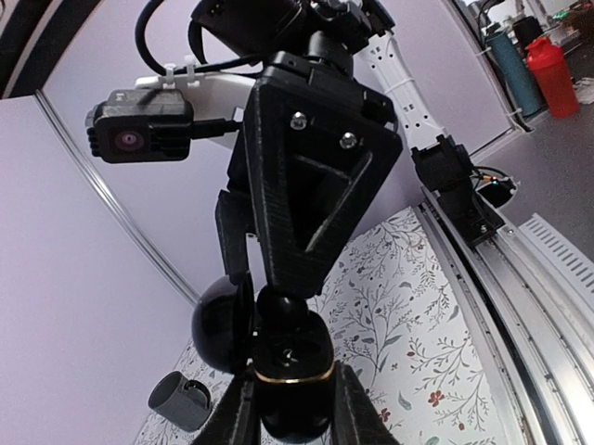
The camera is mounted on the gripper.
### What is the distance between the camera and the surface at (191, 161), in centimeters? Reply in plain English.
From the viewpoint of this photo, the surface at (191, 161) is 77.3 centimeters away.

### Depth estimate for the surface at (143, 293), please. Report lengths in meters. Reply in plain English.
The depth of the surface at (143, 293) is 0.814 meters.

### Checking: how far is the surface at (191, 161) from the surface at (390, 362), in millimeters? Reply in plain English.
A straight line from the surface at (191, 161) to the surface at (390, 362) would be 651 millimeters long.

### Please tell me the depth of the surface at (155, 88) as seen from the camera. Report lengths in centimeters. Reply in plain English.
From where the picture was taken, the surface at (155, 88) is about 13.8 centimeters away.

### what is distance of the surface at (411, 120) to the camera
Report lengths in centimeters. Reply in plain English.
The surface at (411, 120) lies at roughly 44.5 centimeters from the camera.

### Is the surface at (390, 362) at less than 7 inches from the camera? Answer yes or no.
no

